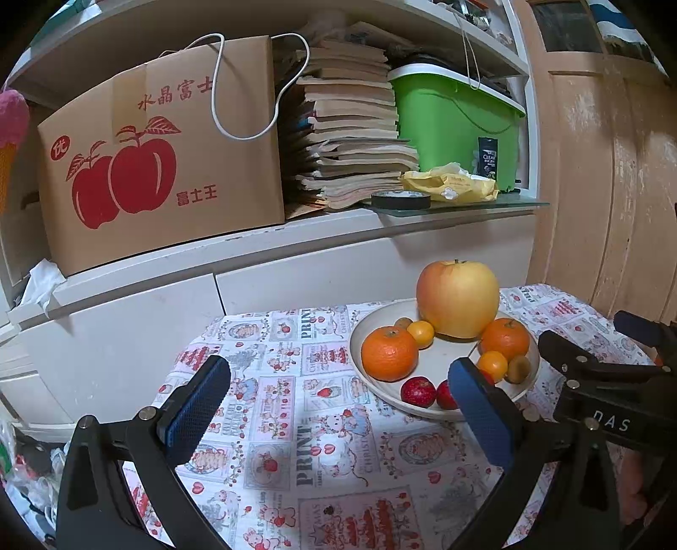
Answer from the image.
[request] How far does the spot at pixel (155,179) lie from the point of view of this shot in centimetres?
[reply] Around 25.9 cm.
[request] How far does the spot at pixel (343,436) lie from the point of view of this shot in centimetres?
[reply] Around 17.0 cm.
[request] How far does the spot at pixel (435,334) lie from the point of view of this shot in centimetres?
[reply] Around 26.9 cm.
[request] How far does the spot at pixel (190,206) lie from the point of view of this shot in centimetres?
[reply] Around 29.2 cm.
